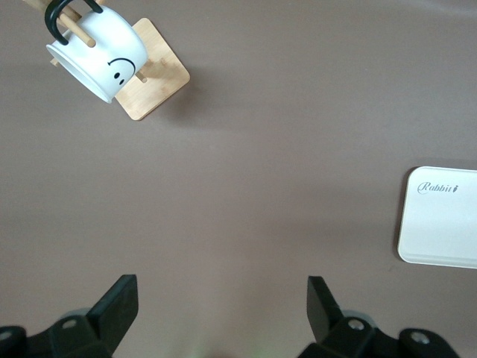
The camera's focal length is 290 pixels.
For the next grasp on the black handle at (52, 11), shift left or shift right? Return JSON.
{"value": "left"}
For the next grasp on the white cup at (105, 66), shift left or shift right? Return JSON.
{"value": "left"}
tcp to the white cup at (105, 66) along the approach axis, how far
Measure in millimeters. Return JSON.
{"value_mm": 206}
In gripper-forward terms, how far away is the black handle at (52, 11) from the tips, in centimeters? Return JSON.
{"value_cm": 16.7}
